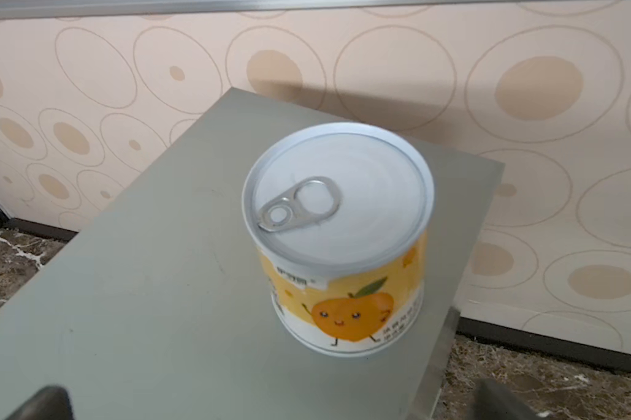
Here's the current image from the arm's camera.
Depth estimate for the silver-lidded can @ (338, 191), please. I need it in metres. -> Approximately 0.165 m
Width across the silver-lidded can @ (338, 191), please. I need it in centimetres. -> Approximately 6.6 cm
